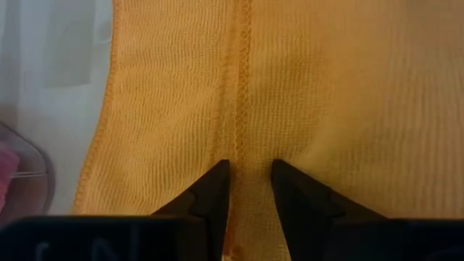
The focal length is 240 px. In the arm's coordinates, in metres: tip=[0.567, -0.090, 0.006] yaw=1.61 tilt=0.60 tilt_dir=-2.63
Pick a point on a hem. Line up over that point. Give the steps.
Hem: at (240, 147)
Going straight down, the gripper lands at: (255, 173)
Offset right in the image ≈ -0.007 m
Offset up in the image ≈ 0.012 m
Image right, in the arm's axes = (cos(yaw), sin(yaw)) = (cos(1.61), sin(1.61)) = (-0.039, 0.999)
Image up, in the arm's axes = (-sin(yaw), cos(yaw)) = (-0.999, -0.039)
Move = offset right × image right + offset up × image up = -0.007 × (-0.039, 0.999) + 0.012 × (-0.999, -0.039) = (-0.012, -0.007) m
Goal = tip + move = (0.567, -0.090) + (-0.012, -0.007) = (0.555, -0.097) m
Length of the move = √((-0.012)² + (-0.007)²) = 0.014 m
Lined up already (within 0.02 m)? 0.014 < 0.02, so yes
